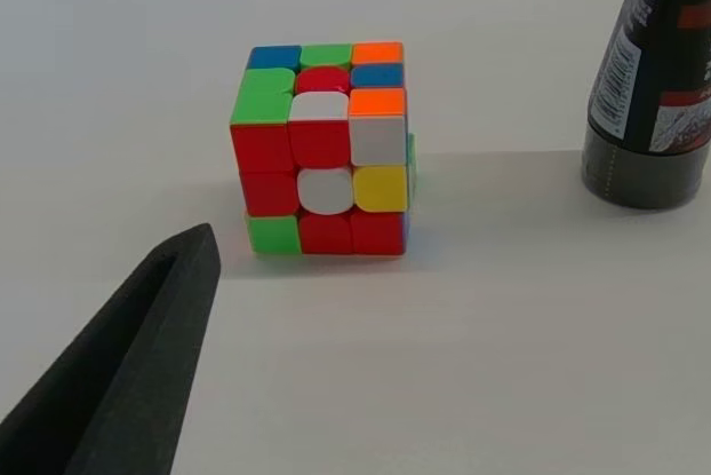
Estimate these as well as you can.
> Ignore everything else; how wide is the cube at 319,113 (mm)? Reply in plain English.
Close to 57 mm.
